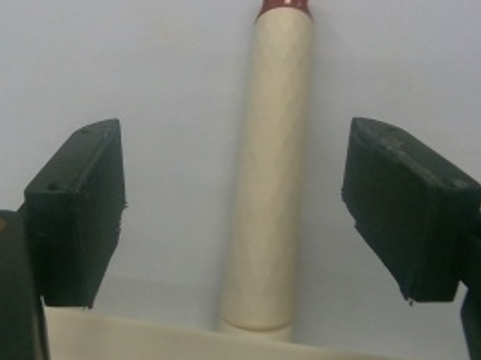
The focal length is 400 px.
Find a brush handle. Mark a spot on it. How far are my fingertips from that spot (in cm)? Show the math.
Where the fingertips would meet: at (238, 181), depth ≈ 11.2 cm
Brush handle: at (257, 303), depth ≈ 11.5 cm
Forward = object depth - fingertip depth = 11.5 - 11.2 = 0.3 cm
Right of the fingertips ≈ 0.6 cm
Down from the fingertips ≈ 3.6 cm
Total distance = √(forward² + right² + down²) = √(0.3² + 0.6² + 3.6²) = 3.7 cm
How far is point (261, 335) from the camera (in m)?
0.11
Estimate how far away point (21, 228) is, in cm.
6.9
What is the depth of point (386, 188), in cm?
8.5
